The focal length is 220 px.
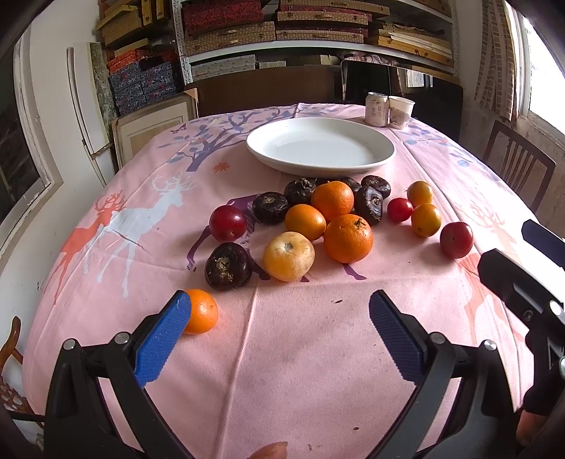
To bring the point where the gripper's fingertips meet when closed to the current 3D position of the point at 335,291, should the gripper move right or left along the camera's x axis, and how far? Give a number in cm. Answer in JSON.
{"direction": "right", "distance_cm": 4.6}

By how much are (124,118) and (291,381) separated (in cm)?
161.8

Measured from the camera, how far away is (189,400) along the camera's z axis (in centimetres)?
10.9

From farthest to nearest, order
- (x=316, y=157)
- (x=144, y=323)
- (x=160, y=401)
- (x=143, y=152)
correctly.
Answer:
(x=143, y=152), (x=316, y=157), (x=160, y=401), (x=144, y=323)

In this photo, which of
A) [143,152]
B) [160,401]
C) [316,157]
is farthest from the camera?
[143,152]

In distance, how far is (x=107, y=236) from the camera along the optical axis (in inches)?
9.57

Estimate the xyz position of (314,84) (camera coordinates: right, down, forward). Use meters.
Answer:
(0.207, -0.875, 1.064)

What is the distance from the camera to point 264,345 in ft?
0.47

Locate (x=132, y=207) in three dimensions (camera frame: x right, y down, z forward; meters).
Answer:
(-0.235, -0.040, 0.289)

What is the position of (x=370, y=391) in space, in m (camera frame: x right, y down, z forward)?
(0.060, 0.105, 0.106)

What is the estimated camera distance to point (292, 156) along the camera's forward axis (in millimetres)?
348

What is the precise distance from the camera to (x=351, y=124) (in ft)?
1.34

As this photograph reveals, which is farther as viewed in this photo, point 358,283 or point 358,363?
point 358,283

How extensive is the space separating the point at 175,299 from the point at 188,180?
290 mm

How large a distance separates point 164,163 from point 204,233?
0.874 feet

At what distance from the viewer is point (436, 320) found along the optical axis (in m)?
0.13

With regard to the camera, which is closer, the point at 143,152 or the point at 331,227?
the point at 331,227

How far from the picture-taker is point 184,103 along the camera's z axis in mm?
1039

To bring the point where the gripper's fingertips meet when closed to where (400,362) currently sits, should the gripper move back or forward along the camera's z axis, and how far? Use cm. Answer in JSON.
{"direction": "back", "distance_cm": 6.0}

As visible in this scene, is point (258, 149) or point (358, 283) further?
point (258, 149)

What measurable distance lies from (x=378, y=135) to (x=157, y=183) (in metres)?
0.42

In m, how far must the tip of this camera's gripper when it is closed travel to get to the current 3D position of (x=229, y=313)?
0.06

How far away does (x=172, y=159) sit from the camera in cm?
41.4

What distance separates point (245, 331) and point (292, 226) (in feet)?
0.35

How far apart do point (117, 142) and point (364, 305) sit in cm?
163.1

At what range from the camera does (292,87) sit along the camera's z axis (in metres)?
1.08

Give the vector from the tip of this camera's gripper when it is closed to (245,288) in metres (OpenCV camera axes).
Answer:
(-0.030, 0.015, 0.053)
